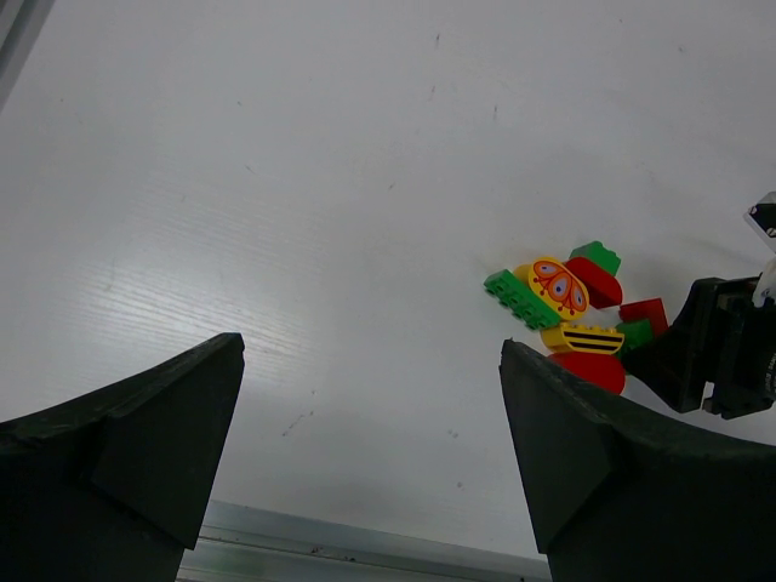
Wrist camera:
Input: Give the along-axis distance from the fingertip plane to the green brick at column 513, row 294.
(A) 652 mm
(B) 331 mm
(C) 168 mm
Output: C
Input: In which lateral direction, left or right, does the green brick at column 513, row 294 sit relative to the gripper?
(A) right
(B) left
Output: A
